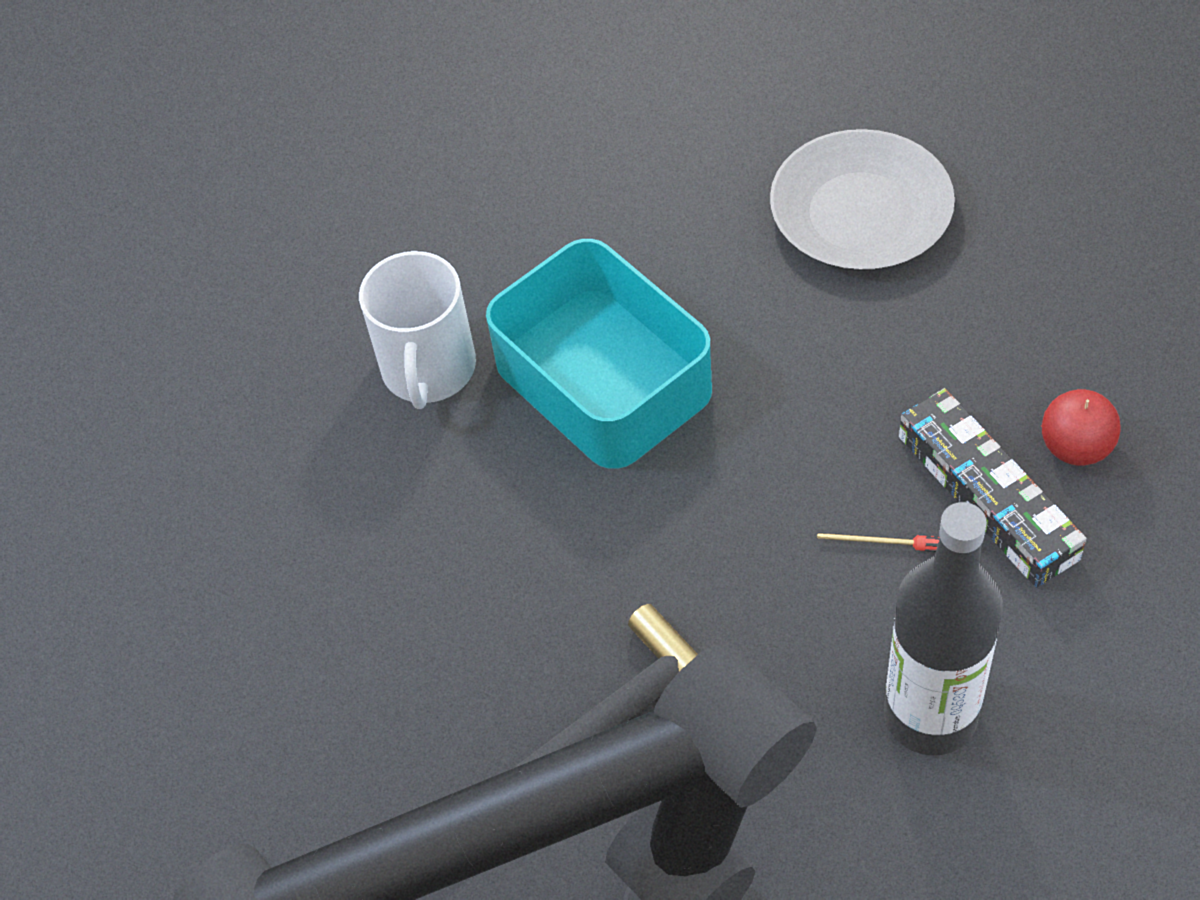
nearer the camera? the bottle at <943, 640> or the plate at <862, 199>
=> the bottle
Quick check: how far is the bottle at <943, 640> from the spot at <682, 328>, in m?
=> 0.46 metres
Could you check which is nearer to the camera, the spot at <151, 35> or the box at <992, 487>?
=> the box at <992, 487>
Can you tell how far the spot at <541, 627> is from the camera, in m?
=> 1.58 metres
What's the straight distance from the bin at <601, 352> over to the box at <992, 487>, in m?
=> 0.38 metres
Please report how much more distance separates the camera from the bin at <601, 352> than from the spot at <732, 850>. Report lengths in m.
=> 0.42 metres
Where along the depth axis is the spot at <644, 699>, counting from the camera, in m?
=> 1.51 metres
